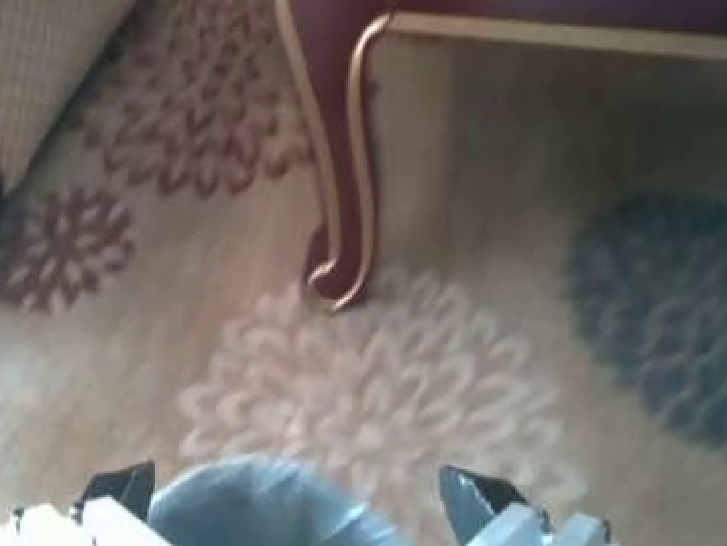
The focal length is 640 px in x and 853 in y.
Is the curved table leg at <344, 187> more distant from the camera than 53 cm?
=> yep
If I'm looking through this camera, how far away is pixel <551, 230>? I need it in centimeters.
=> 97.5 cm
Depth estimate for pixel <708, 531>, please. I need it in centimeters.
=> 71.6 cm
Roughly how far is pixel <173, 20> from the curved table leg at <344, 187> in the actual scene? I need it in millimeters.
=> 723 mm
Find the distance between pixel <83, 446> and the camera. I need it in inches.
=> 28.3 in
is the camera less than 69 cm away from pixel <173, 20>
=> nope
